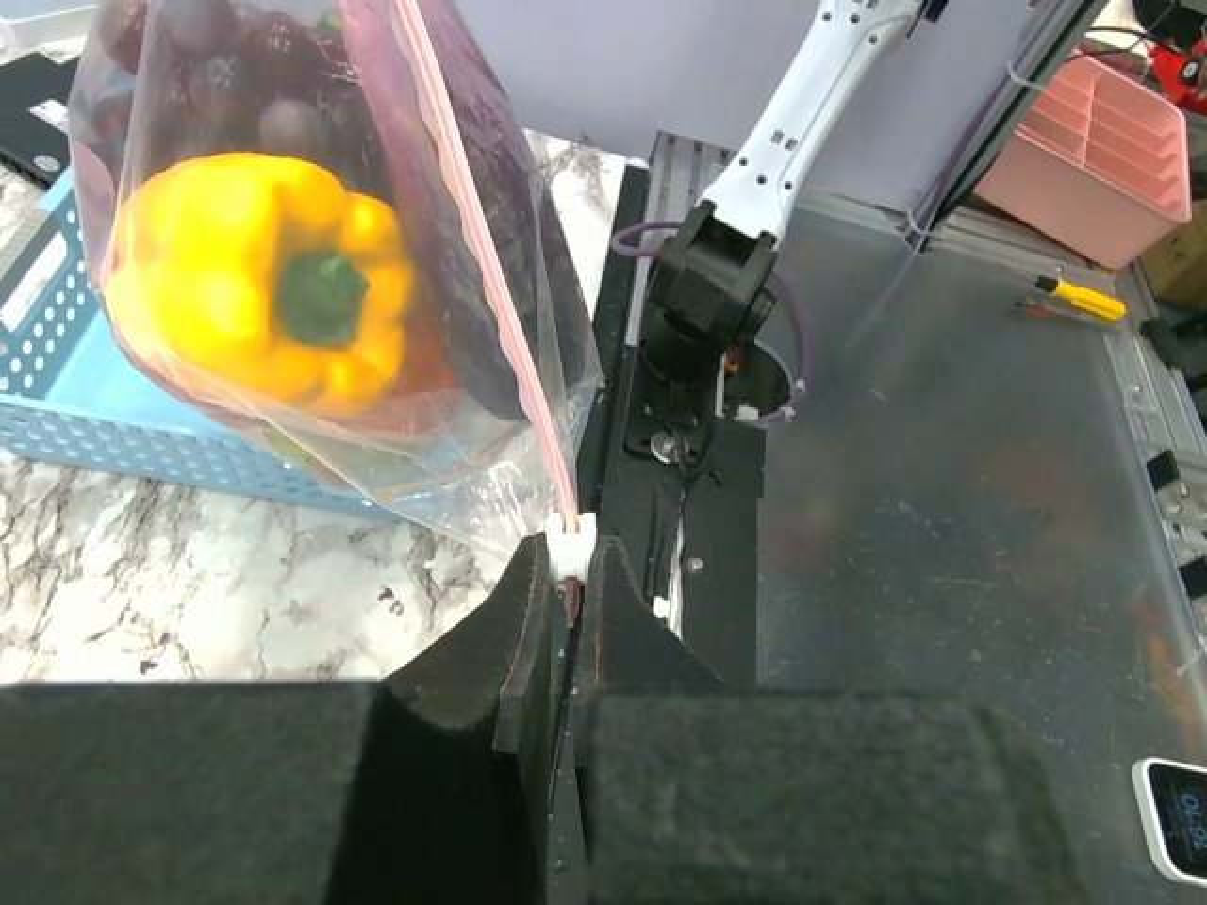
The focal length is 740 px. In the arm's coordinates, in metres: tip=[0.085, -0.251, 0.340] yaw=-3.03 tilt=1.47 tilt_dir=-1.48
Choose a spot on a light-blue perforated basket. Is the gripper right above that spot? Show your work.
Light-blue perforated basket: pixel (144, 434)
Where the gripper would land: (474, 816)
Error right in the picture ≈ -0.209 m
Error up in the picture ≈ 0.178 m
Picture right, in the arm's axes = (cos(yaw), sin(yaw)) = (cos(-3.03), sin(-3.03)) = (-0.994, -0.111)
Picture up, in the arm's axes = (-sin(yaw), cos(yaw)) = (0.111, -0.994)
Move = error right * picture right + error up * picture up = -0.209 * (-0.994, -0.111) + 0.178 * (0.111, -0.994) = (0.228, -0.154) m
Goal = tip + move = (0.085, -0.251) + (0.228, -0.154) = (0.313, -0.405) m
Distance to move = sqrt(0.228^2 + (-0.154)^2) = 0.275 m
Lined up (within 0.02 m)? 0.275 >= 0.02, so no
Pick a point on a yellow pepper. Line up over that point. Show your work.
Yellow pepper: pixel (261, 274)
Where the gripper would land: (474, 816)
Error right in the picture ≈ -0.081 m
Error up in the picture ≈ 0.076 m
Picture right, in the arm's axes = (cos(yaw), sin(yaw)) = (cos(-3.03), sin(-3.03)) = (-0.994, -0.111)
Picture up, in the arm's axes = (-sin(yaw), cos(yaw)) = (0.111, -0.994)
Move = error right * picture right + error up * picture up = -0.081 * (-0.994, -0.111) + 0.076 * (0.111, -0.994) = (0.089, -0.067) m
Goal = tip + move = (0.085, -0.251) + (0.089, -0.067) = (0.174, -0.318) m
Distance to move = sqrt(0.089^2 + (-0.067)^2) = 0.111 m
Lined up before the move (within 0.02 m)? 0.111 >= 0.02, so no
